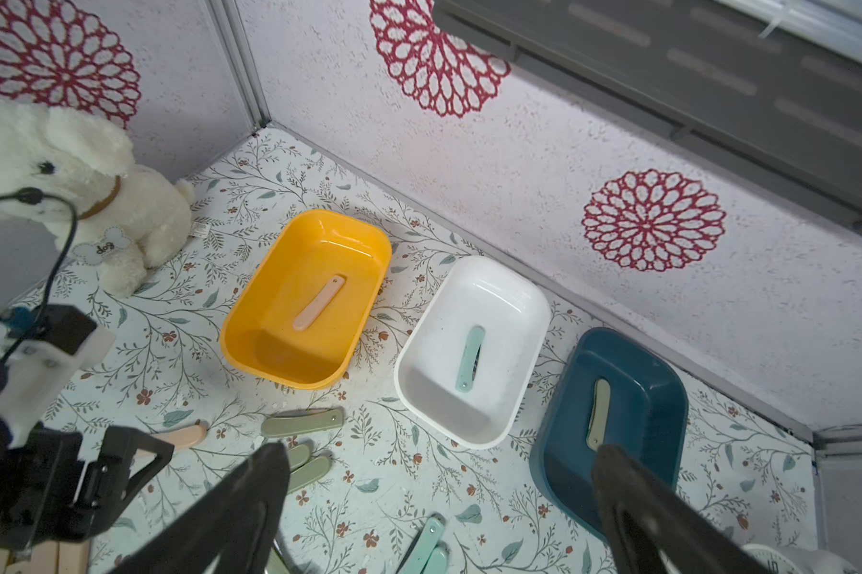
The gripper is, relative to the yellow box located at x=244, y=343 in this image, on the right.
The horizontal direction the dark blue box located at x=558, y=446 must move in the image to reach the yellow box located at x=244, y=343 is left.
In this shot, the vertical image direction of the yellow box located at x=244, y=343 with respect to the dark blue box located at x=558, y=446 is up.
